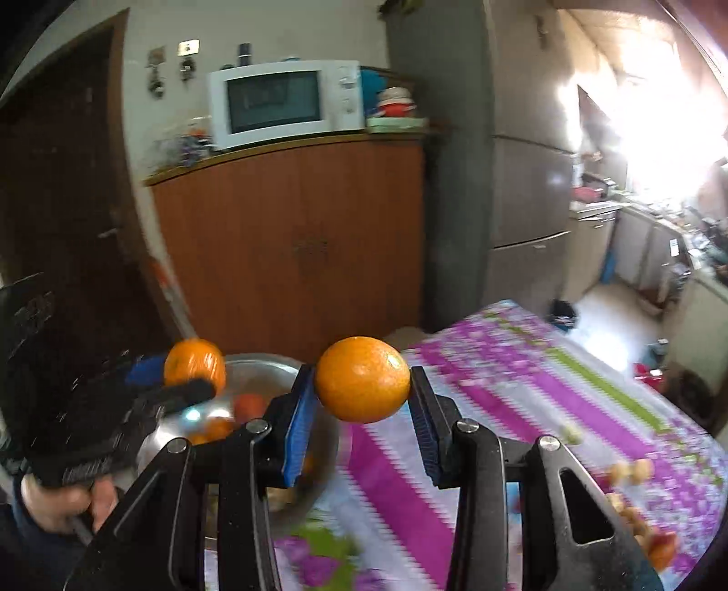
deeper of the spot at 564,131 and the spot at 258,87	The spot at 564,131
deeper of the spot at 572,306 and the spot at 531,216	The spot at 572,306
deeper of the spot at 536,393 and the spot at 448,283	The spot at 448,283
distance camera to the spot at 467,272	925 millimetres
